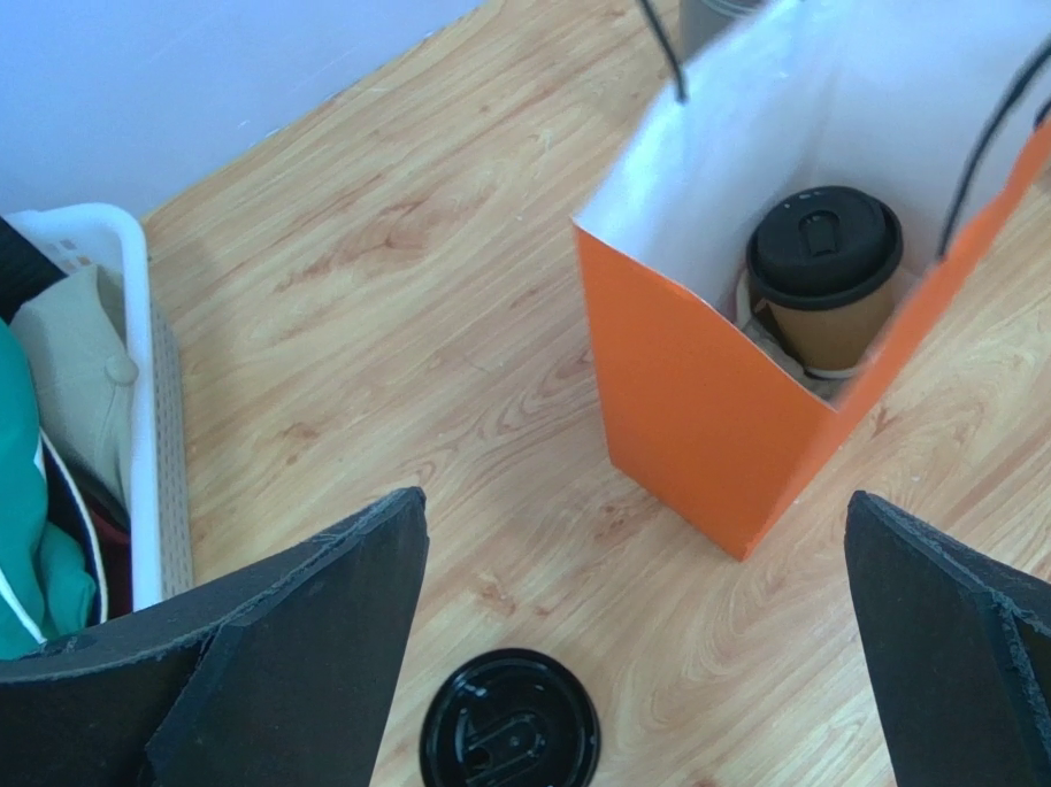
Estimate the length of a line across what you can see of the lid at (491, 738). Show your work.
True size ≈ 9.0 cm
Edges: (422, 738), (599, 738)
Size in the image = 599 - 422 = 177 px
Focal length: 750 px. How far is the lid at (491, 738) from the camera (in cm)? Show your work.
Depth = focal length · true size / size in the image = 750 · 9.0 / 177 = 38.1 cm
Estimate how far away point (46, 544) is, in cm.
36.4
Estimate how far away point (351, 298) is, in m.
0.55
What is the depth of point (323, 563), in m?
0.10
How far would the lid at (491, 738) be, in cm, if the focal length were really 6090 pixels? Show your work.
Depth = focal length · true size / size in the image = 6090 · 9.0 / 177 = 309.7 cm
